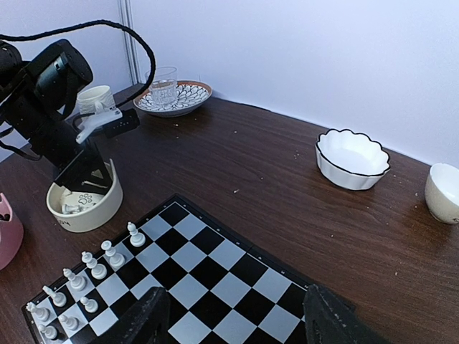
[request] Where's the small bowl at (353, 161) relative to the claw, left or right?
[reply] From what I can see, right.
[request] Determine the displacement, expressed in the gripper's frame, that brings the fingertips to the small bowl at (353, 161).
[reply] It's 22.4 centimeters right, 6.7 centimeters down and 33.1 centimeters forward in the gripper's frame.
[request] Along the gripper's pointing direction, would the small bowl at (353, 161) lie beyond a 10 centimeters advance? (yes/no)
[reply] yes
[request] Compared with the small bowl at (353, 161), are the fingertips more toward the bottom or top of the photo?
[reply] The fingertips are nearer the bottom of the photo than the small bowl at (353, 161).
